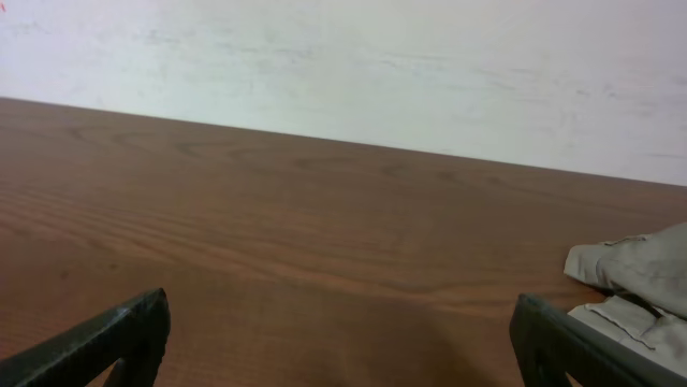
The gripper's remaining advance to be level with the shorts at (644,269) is 19 centimeters.
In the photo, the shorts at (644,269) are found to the right of the gripper.
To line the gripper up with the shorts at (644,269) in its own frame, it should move 28 centimeters right and 12 centimeters down.
